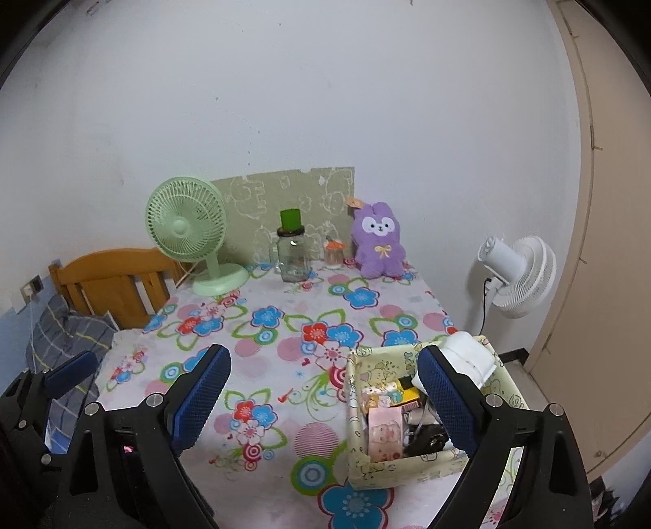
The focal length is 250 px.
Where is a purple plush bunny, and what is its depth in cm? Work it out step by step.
Position in the image: (379, 244)
Edges: (354, 245), (400, 239)
Apparent span = sqrt((400 - 354)**2 + (245 - 239)**2) = 46 px
Physical span ~ 12.5 cm
Depth = focal length * physical span / apparent span = 250 * 12.5 / 46 = 67.9 cm
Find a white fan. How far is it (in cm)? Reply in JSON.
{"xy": [517, 273], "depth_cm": 60.8}
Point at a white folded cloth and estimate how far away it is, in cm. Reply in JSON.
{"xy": [472, 354], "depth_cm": 23.5}
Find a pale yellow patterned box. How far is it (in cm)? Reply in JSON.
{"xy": [366, 468], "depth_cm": 16.1}
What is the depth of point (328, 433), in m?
0.29
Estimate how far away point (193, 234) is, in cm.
50.6
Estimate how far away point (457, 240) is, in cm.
76.9
